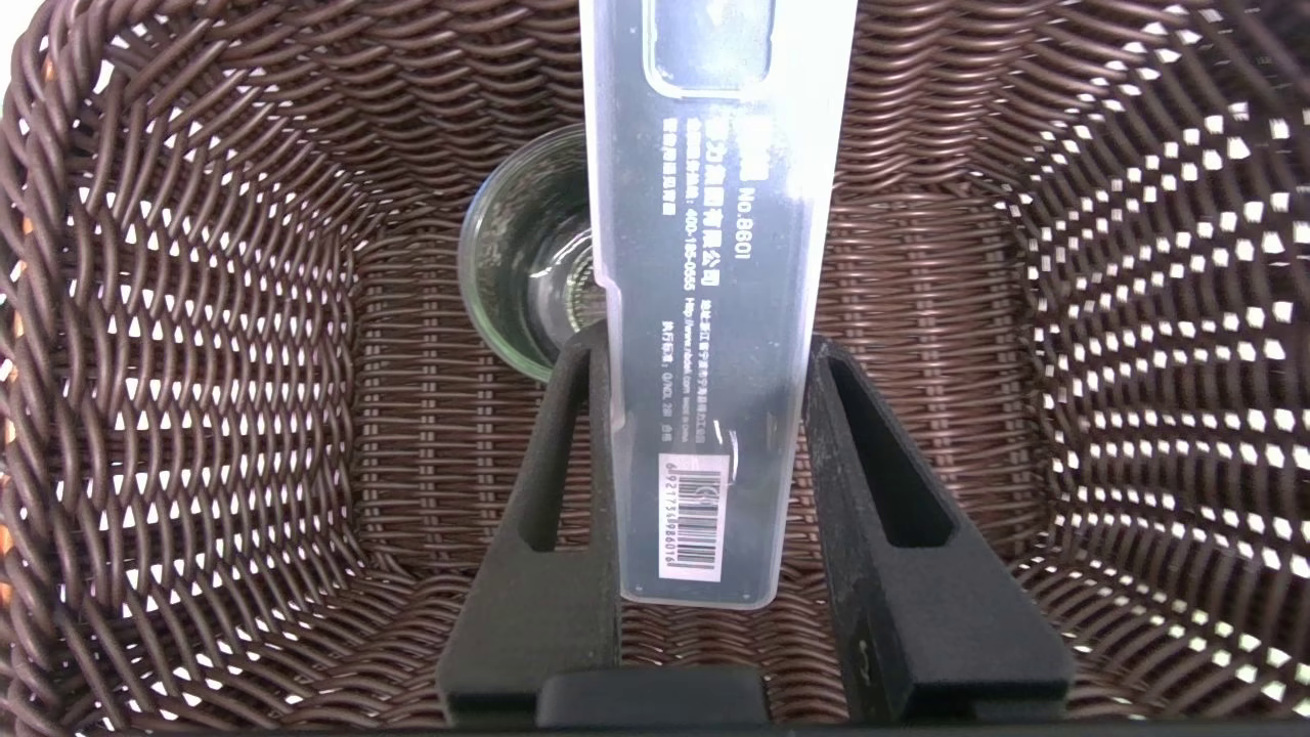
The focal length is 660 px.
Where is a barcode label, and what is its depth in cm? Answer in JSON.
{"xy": [693, 474], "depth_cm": 15.5}
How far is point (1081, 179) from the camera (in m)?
0.193
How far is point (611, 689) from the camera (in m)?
0.079
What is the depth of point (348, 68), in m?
0.179
